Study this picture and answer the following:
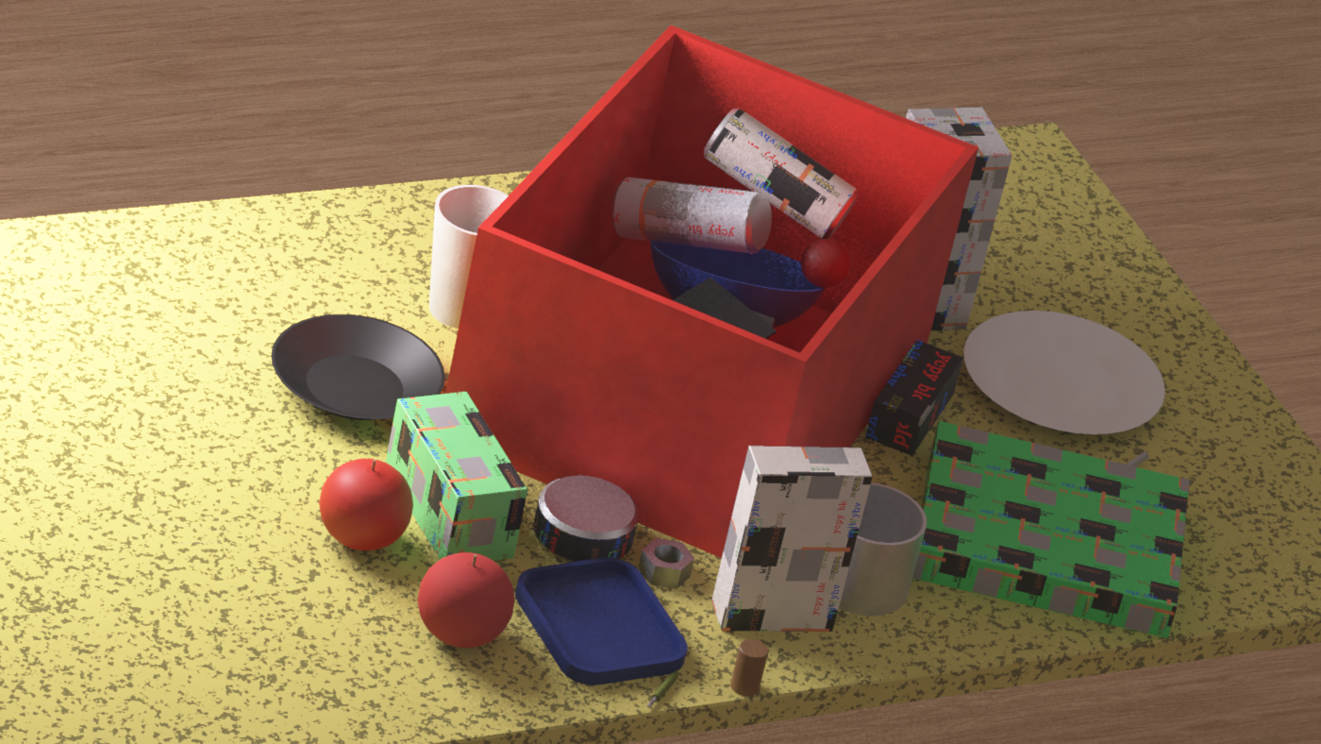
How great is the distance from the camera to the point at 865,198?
467.0cm

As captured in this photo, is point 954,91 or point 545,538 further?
point 954,91

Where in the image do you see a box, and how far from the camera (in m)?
(1053,529), 4.485 m

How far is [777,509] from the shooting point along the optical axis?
4276mm

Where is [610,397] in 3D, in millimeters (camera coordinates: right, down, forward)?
(-41, 21, 4391)

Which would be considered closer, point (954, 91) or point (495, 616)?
point (495, 616)

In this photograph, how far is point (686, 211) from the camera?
15.017 feet

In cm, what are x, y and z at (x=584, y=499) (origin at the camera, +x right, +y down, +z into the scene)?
(-6.3, 10.7, 439.7)

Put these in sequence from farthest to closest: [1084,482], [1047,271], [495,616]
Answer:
[1047,271] > [1084,482] > [495,616]

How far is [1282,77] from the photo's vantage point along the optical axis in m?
6.586

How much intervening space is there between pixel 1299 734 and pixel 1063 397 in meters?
0.932

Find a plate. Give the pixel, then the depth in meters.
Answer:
(1064,372), 4.735 meters

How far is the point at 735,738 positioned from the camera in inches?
209.83

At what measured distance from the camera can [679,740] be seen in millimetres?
5311

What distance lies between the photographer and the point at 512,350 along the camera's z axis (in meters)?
4.409

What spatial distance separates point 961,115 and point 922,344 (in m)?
0.210

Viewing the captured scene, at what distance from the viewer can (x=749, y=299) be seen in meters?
4.558

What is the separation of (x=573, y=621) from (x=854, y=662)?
236 millimetres

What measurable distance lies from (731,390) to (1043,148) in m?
0.804
